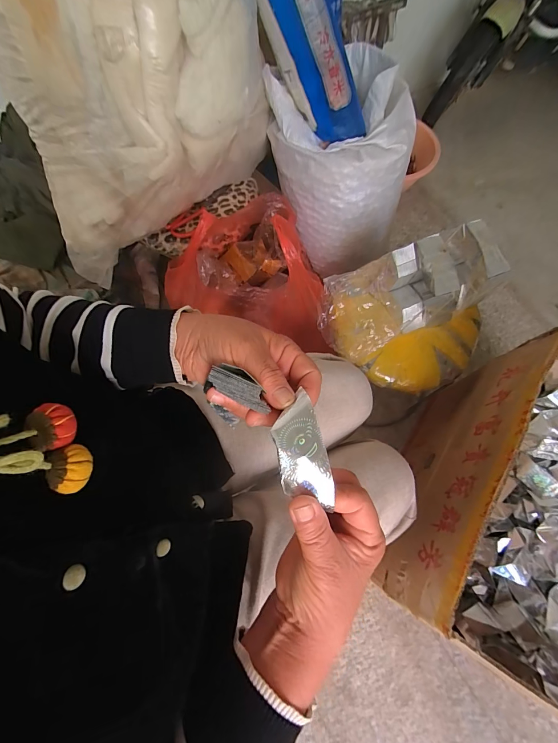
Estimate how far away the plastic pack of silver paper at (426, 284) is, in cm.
59.2
